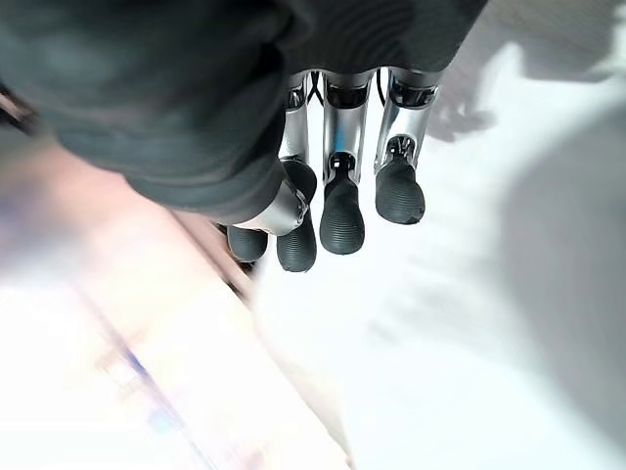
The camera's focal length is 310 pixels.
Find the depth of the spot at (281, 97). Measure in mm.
roughly 86 millimetres
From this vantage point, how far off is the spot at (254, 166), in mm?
roughly 94 millimetres
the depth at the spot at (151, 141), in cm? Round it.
roughly 7 centimetres
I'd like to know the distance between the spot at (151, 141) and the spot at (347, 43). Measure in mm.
roughly 67 millimetres
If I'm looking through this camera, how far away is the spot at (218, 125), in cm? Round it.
roughly 8 centimetres
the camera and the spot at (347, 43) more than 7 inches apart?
no
